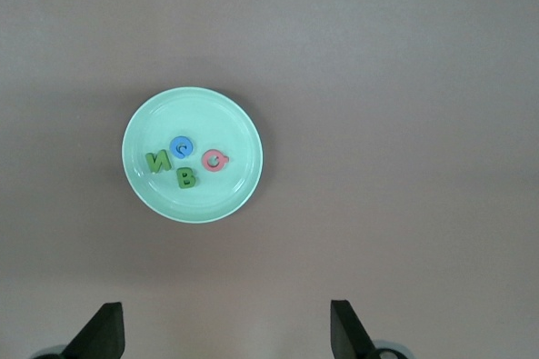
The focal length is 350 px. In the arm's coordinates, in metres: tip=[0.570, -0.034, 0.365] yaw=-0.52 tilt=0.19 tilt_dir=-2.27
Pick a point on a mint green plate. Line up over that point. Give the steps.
Mint green plate: pixel (196, 114)
Going straight down, the gripper lands at: (248, 146)
Gap right in the picture ≈ -0.073 m
Gap up in the picture ≈ 0.048 m
Picture right, in the arm's axes = (cos(yaw), sin(yaw)) = (cos(-0.52), sin(-0.52)) = (0.868, -0.497)
Picture up, in the arm's axes = (-sin(yaw), cos(yaw)) = (0.497, 0.868)
Move = gap right * picture right + gap up * picture up = -0.073 * (0.868, -0.497) + 0.048 * (0.497, 0.868) = (-0.040, 0.078) m
Target = tip + move = (0.570, -0.034) + (-0.040, 0.078) = (0.530, 0.044) m
Distance to move = sqrt((-0.040)^2 + 0.078^2) = 0.088 m
Lined up before moving (within 0.02 m)? 0.088 >= 0.02, so no
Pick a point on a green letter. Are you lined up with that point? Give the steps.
Green letter: pixel (162, 160)
Going straight down, the gripper lands at: (248, 146)
Gap right in the picture ≈ -0.126 m
Gap up in the picture ≈ -0.018 m
Picture right, in the arm's axes = (cos(yaw), sin(yaw)) = (cos(-0.52), sin(-0.52)) = (0.868, -0.497)
Picture up, in the arm's axes = (-sin(yaw), cos(yaw)) = (0.497, 0.868)
Move = gap right * picture right + gap up * picture up = -0.126 * (0.868, -0.497) + (-0.018) * (0.497, 0.868) = (-0.118, 0.047) m
Target = tip + move = (0.570, -0.034) + (-0.118, 0.047) = (0.452, 0.013) m
Distance to move = sqrt((-0.118)^2 + 0.047^2) = 0.127 m
Lined up (within 0.02 m)? 0.127 >= 0.02, so no
